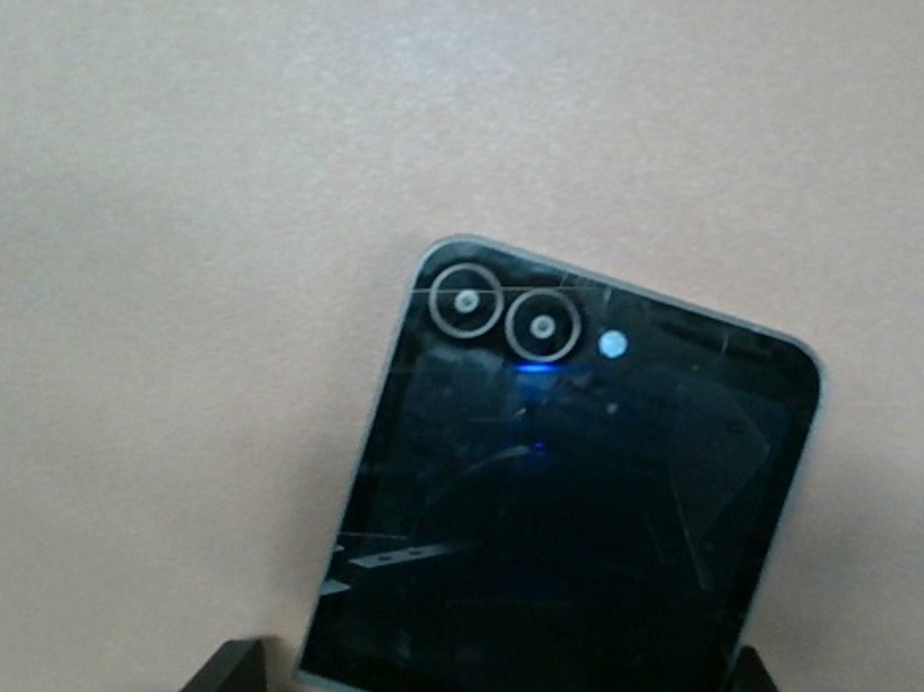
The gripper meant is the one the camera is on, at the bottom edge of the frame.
what sideways move puts the gripper in line with the phone at pixel x=570, y=501, in cm? Just the number. Use signs: + is right.
=> 1.5
Looking at this photo, what's the depth of the phone at pixel x=570, y=501, in cm? Just the number.
=> 13.6
What is the vertical displacement of the phone at pixel x=570, y=501 from the gripper axis in the gripper frame, in cm? Just the number. Use signs: + is down.
=> -4.2
